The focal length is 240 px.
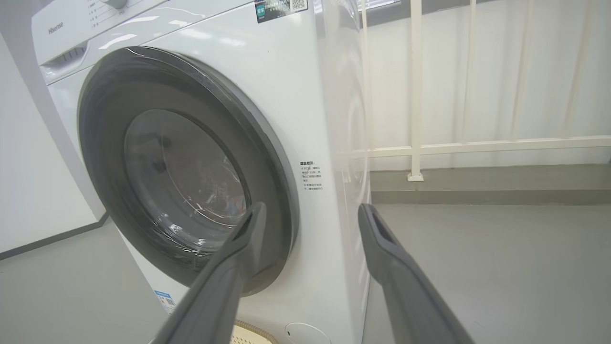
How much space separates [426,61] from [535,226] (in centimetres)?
80.9

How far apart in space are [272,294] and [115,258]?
3.733 feet

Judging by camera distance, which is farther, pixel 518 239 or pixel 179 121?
pixel 518 239

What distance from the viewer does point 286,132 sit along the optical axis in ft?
1.09

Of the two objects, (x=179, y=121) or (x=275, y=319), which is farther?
(x=275, y=319)

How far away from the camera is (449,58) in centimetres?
99.7

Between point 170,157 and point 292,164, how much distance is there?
0.31 meters

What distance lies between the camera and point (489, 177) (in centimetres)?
109.9

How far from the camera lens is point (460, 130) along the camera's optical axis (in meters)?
1.10

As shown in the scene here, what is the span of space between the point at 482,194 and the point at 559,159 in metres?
0.45

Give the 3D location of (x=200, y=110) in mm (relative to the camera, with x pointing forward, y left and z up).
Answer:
(332, 151, 117)

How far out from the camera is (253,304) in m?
0.54

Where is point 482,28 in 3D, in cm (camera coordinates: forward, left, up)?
(91.6, -72.3, 67.1)

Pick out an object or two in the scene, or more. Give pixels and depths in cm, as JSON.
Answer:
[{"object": "door", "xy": [186, 167], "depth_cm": 49.1}, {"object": "white railing", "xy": [415, 96], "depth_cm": 107.1}]

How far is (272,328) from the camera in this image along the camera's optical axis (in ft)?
1.85

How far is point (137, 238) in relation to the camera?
52.8 cm

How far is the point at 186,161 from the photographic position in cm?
48.1

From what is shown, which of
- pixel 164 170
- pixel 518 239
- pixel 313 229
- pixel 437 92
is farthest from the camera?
pixel 437 92
